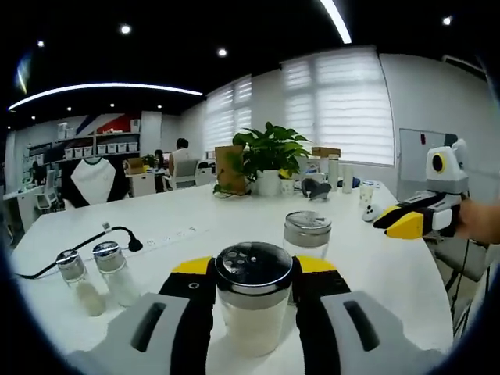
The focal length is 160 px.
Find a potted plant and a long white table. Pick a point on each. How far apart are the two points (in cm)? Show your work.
Potted plant: at (269, 157), depth ≈ 75.1 cm
Long white table: at (234, 215), depth ≈ 53.9 cm
Difference in the image plane ≈ 26.6 cm
Depth difference = 75.1 − 53.9 = 21.2 cm
Straight-line distance = √(difference in the image plane² + depth difference²) = √(26.6² + 21.2²) = 34.0 cm
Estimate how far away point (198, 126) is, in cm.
424.0
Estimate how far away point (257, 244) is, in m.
0.121
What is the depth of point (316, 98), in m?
2.105
